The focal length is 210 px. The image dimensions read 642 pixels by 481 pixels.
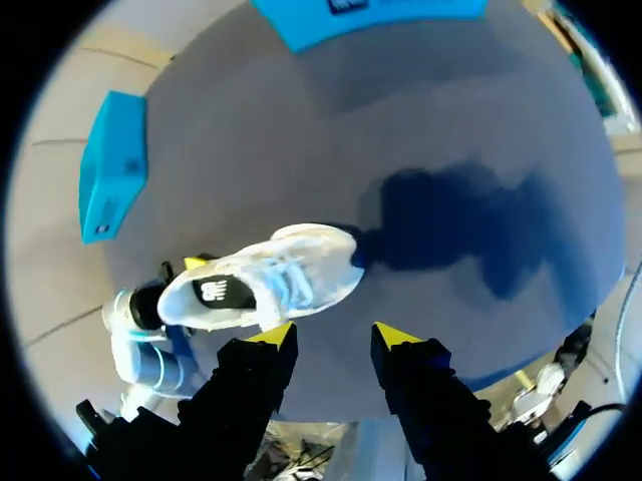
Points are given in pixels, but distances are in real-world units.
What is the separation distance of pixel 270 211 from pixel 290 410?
40.6cm

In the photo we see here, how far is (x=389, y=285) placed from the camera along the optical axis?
0.257m

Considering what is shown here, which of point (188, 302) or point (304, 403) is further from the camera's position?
point (304, 403)

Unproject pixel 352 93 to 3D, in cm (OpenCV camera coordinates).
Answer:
(2.2, -19.5, 21.7)

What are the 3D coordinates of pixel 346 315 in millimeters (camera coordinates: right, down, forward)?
(15, 94, 276)

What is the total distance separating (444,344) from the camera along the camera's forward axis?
0.255 metres

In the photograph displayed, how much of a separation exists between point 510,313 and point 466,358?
0.320 feet

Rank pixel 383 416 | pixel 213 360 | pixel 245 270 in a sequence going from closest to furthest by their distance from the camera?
pixel 245 270, pixel 383 416, pixel 213 360

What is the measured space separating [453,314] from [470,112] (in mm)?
271

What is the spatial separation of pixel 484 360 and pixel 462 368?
4.0cm

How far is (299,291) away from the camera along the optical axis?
0.195 metres

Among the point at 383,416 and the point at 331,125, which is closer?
the point at 331,125

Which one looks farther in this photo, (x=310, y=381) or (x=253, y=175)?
(x=310, y=381)

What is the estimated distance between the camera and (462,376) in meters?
0.257

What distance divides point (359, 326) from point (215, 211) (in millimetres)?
276

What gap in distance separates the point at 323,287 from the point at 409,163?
170 millimetres

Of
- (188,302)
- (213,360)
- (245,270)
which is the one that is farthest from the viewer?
(213,360)

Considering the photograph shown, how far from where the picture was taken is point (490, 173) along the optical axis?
0.202 m

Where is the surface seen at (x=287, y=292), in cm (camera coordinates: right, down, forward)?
(-4.5, 4.3, 19.1)

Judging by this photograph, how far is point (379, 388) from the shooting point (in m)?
0.290

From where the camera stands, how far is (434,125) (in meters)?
0.206

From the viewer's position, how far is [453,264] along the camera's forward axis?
235mm

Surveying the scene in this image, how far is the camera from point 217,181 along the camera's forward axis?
280 mm
